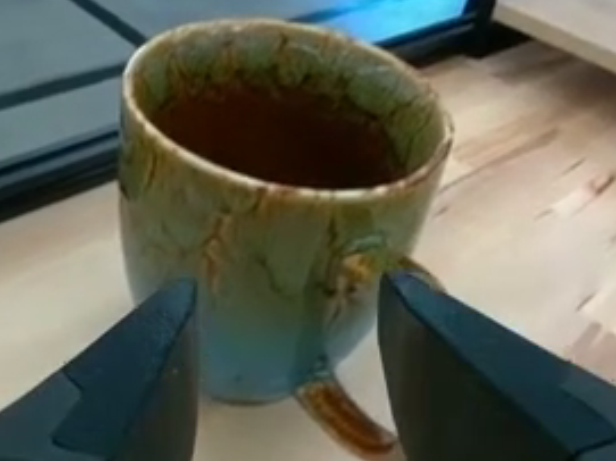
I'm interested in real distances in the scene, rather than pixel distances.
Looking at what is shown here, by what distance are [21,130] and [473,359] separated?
1.815 metres

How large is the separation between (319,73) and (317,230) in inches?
3.50

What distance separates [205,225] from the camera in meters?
0.192

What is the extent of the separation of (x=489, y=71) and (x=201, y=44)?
33.8 cm

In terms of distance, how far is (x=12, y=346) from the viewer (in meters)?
0.264

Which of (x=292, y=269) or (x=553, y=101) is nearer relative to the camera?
(x=292, y=269)

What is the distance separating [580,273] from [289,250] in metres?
0.220

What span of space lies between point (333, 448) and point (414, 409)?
6.87 inches

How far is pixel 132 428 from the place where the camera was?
0.208ft

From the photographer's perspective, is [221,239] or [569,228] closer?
[221,239]

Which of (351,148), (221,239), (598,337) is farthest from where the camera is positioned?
(598,337)

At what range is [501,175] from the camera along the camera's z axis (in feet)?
1.391

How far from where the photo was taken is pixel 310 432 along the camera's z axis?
0.264 meters

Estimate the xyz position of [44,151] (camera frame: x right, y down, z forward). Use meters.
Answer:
(-0.126, -0.038, 0.338)

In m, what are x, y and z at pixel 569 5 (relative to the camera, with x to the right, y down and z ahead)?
(0.183, -0.160, 0.536)

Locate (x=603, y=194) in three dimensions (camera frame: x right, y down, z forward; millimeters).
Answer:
(162, -21, 428)

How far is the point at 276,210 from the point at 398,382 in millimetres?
91

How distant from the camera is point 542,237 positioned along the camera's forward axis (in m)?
0.385

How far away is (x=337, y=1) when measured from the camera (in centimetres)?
271.4

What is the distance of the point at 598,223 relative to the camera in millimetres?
405

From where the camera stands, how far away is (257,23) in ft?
0.822

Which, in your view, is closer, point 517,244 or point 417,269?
point 417,269

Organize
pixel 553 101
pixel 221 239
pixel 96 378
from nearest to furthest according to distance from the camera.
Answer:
pixel 96 378, pixel 221 239, pixel 553 101
